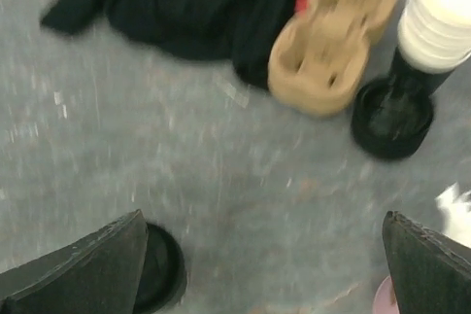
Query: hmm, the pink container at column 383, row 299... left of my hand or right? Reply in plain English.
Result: Hmm, right.
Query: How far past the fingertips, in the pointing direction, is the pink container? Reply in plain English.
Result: Approx. 10.1 cm.
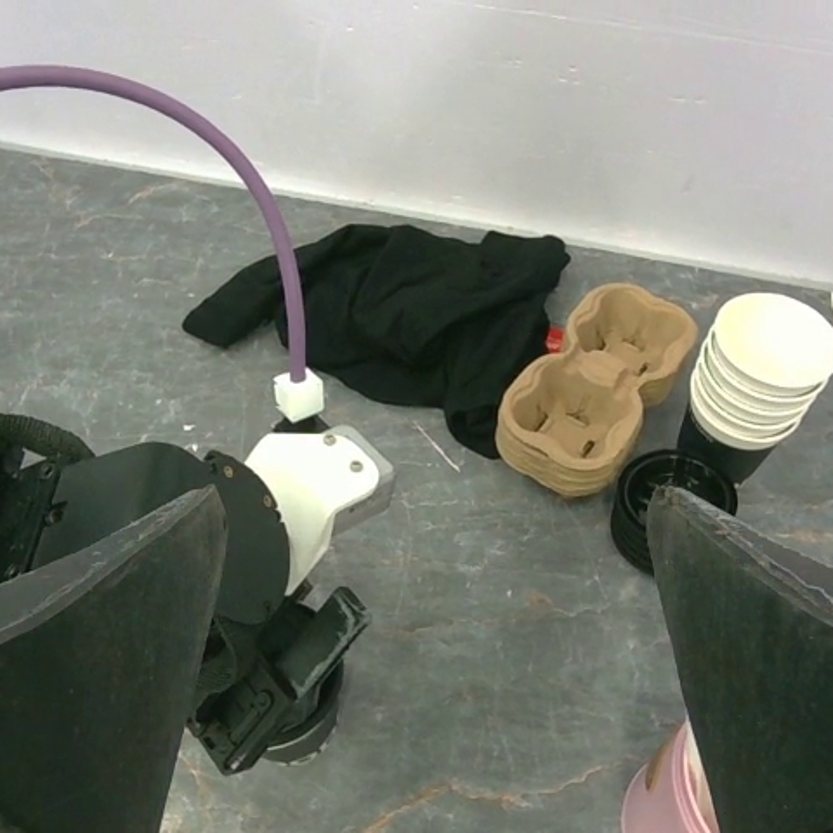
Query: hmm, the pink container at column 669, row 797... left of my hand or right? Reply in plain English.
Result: Hmm, right.
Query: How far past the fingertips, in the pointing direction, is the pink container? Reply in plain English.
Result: Approx. 1.5 cm.
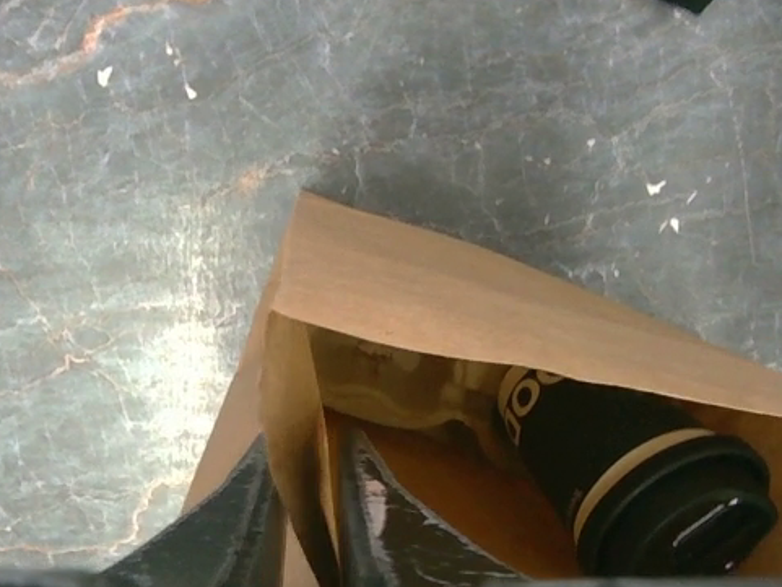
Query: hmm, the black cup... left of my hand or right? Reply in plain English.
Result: Hmm, right.
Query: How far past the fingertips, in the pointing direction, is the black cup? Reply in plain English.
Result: Approx. 6.3 cm.
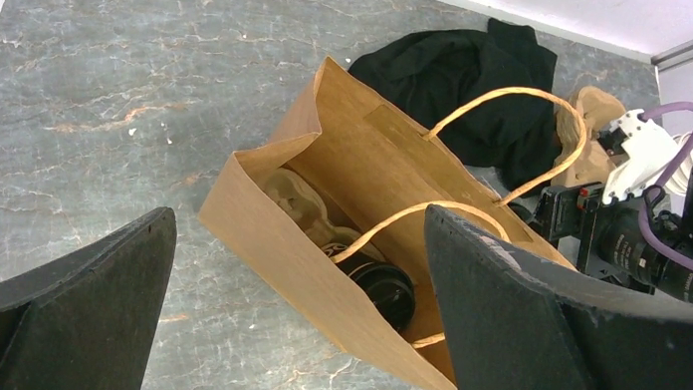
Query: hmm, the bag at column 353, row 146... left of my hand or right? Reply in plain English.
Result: Hmm, right.
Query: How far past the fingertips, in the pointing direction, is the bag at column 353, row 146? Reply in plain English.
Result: Approx. 17.3 cm.
